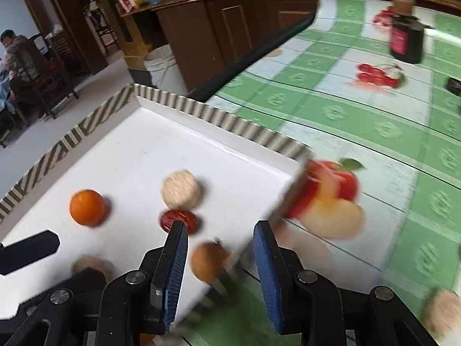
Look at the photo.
Query: Looking at this photo, what's the depth of the beige grainy round chunk at (180, 188)? [inches] Digits only.
Result: 7.4
Query: For my lab report, what is the width of the beige grainy round chunk at (180, 188)? [inches] Digits only.
Result: 1.1
